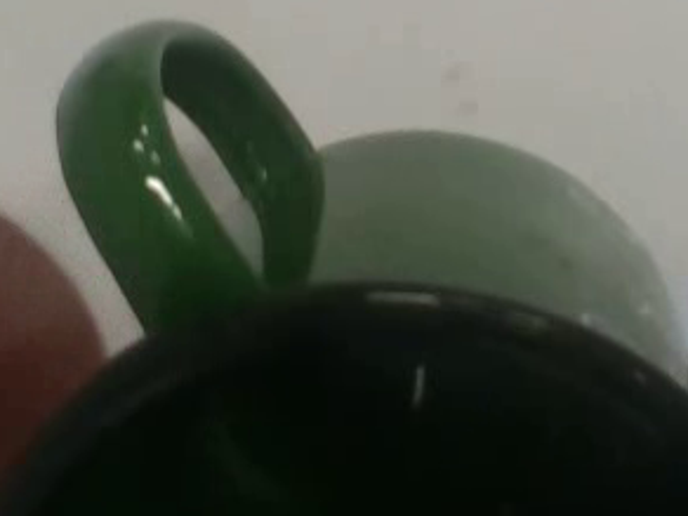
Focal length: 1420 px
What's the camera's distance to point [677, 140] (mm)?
258mm
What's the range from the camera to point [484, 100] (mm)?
263mm
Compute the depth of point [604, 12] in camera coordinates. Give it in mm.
256mm
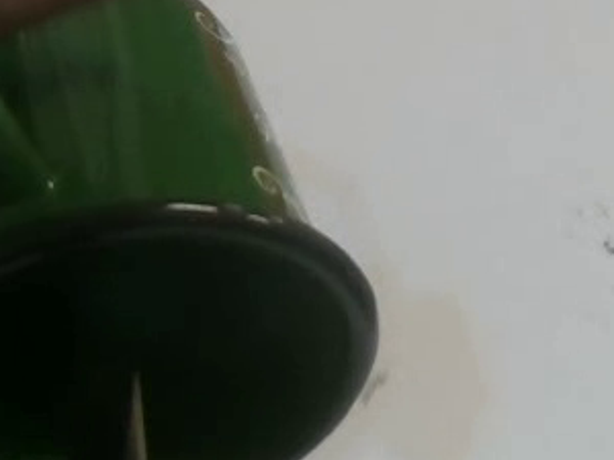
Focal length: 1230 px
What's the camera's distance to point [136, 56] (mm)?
212mm
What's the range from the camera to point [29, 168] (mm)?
181mm
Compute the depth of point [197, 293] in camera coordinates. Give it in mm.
225mm
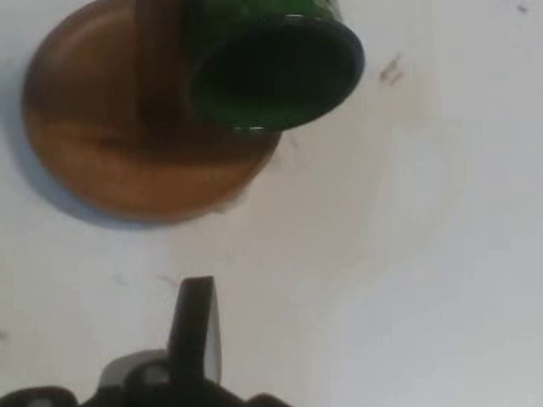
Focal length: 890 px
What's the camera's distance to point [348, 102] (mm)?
539mm
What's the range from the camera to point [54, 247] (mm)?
485mm
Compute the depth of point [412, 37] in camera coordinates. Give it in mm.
562mm
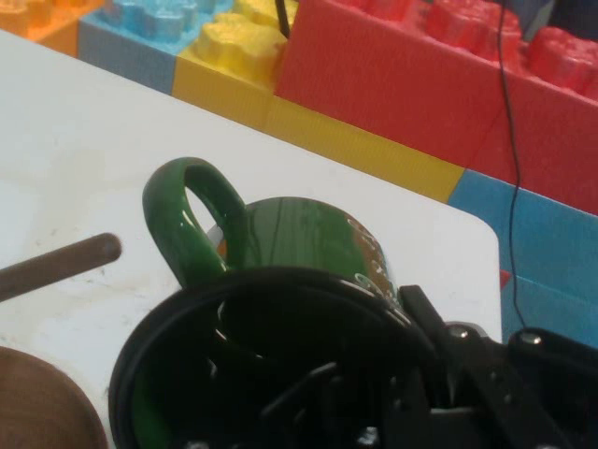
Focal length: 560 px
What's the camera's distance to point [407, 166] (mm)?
811mm
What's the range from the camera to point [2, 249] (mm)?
367mm
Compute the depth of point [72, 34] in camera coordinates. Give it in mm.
800mm
